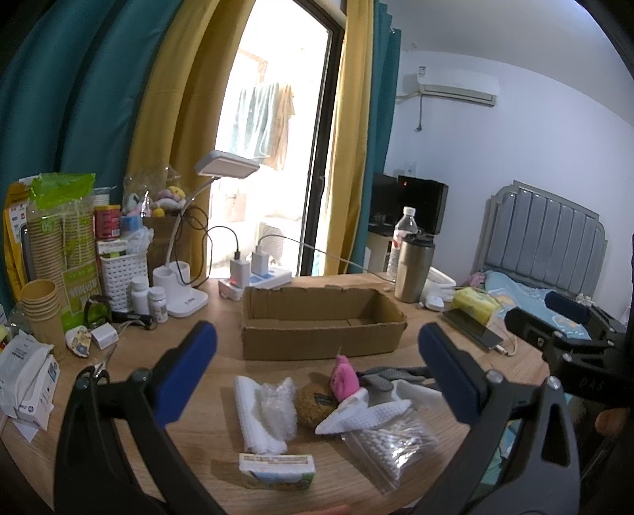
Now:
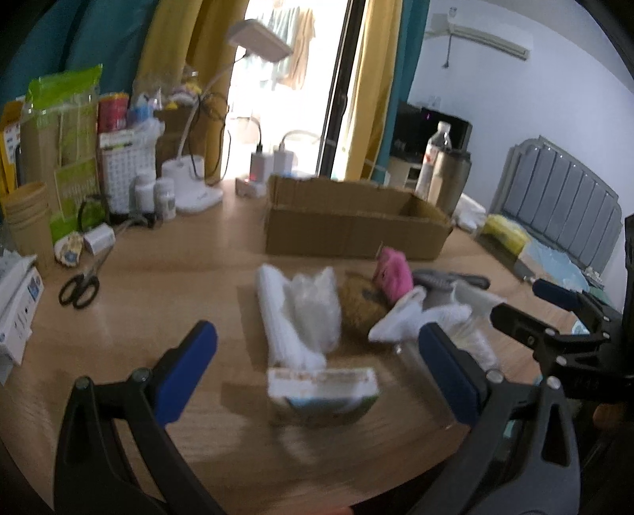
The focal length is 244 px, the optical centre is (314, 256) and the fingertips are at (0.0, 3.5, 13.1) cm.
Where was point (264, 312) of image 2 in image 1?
[239, 413]
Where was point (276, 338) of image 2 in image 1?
[248, 432]
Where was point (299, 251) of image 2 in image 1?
[271, 358]
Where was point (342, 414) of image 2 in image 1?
[292, 484]
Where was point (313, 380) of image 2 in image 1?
[269, 462]
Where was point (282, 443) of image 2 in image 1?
[254, 500]
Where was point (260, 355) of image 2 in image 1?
[238, 442]
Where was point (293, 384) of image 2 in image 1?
[256, 463]
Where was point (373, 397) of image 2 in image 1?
[311, 473]
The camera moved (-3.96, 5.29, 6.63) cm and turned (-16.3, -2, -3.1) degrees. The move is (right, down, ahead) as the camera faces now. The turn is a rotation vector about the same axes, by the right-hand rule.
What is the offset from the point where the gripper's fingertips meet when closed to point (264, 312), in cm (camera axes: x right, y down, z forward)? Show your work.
Match in image 1: (239, 413)
Lens distortion: too large to triangulate
Depth by eye ~ 18.9 cm
Right of the camera ~ -4.1 cm
Down from the camera ~ 4.6 cm
From the fingertips = (right, down, depth) - fingertips = (-4.1, 4.6, 18.9) - (0.0, 3.5, 13.1) = (-4.1, 1.1, 5.8) cm
If I closed now, would that point be between the fingertips? no
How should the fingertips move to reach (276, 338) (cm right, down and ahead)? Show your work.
Match in image 1: (248, 432)
Lens distortion: too large to triangulate
Depth by eye ~ 16.9 cm
Right of the camera ~ -2.8 cm
Down from the camera ~ 6.1 cm
From the fingertips = (right, down, depth) - fingertips = (-2.8, 6.1, 16.9) - (0.0, 3.5, 13.1) = (-2.8, 2.6, 3.8) cm
If I closed now, would that point be between the fingertips? no
